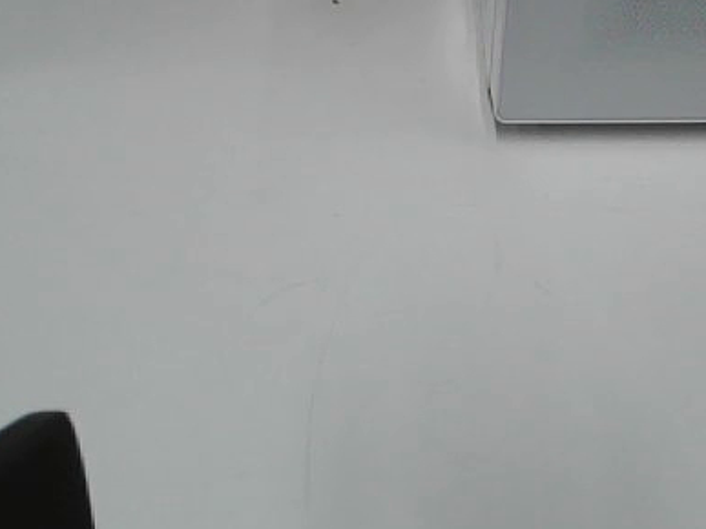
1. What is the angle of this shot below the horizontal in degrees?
47
